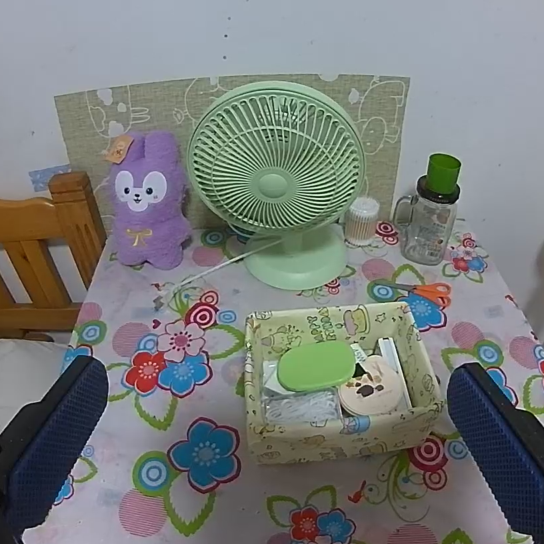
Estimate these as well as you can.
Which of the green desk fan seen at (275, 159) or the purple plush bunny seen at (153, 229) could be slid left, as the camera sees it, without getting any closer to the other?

the purple plush bunny

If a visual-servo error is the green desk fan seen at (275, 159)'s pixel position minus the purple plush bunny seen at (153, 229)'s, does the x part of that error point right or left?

right

